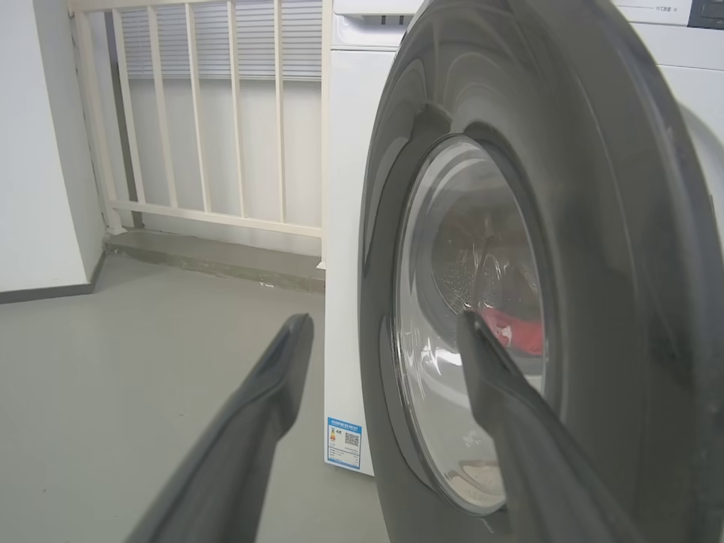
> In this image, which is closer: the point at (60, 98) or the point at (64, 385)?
The point at (64, 385)
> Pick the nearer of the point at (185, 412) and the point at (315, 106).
The point at (185, 412)
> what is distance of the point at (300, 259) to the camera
1.66 m
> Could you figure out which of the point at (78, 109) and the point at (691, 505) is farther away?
The point at (78, 109)
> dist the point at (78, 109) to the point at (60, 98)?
0.16 m
